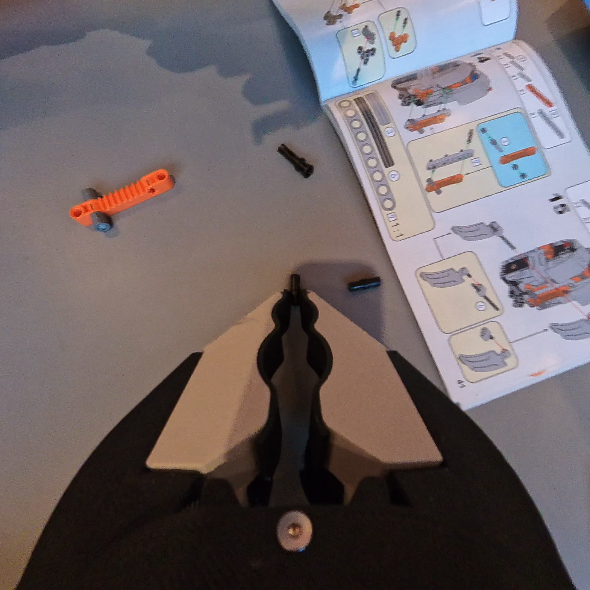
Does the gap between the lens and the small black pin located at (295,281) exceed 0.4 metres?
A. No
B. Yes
A
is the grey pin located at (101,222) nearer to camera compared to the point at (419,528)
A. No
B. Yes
A
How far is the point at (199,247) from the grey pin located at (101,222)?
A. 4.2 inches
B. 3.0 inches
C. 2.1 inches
C
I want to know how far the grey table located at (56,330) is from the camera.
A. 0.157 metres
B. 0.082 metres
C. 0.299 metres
A
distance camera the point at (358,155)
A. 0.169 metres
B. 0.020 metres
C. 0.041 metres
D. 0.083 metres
A
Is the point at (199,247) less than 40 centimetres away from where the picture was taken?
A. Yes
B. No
A
